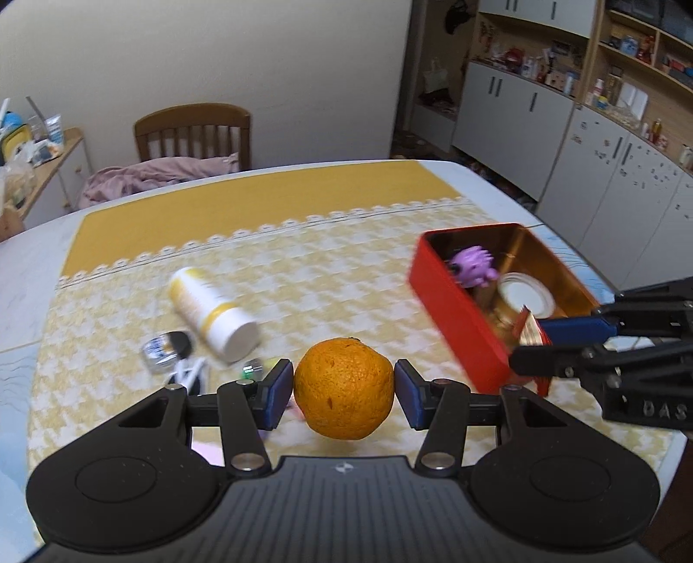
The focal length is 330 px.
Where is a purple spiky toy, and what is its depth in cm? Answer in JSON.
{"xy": [471, 266], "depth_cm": 33.5}
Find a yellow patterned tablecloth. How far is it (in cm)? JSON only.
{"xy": [302, 269], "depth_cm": 37.6}
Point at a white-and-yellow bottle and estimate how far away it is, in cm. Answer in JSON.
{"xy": [212, 312], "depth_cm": 26.4}
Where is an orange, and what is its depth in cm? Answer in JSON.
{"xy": [344, 388], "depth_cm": 13.7}
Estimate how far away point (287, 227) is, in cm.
43.0
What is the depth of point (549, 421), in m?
0.071
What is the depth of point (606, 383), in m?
0.092
